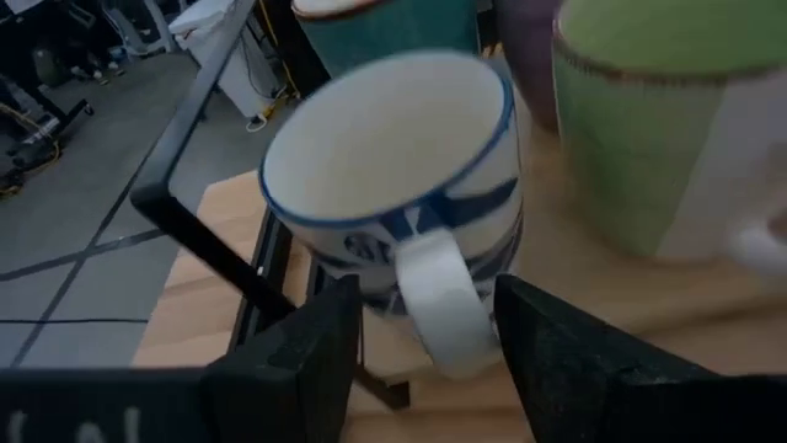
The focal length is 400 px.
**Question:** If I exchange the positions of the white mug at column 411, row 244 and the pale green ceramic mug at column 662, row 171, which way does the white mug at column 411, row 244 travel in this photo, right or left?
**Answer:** Right.

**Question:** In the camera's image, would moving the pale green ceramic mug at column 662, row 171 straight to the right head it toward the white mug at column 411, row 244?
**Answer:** No.

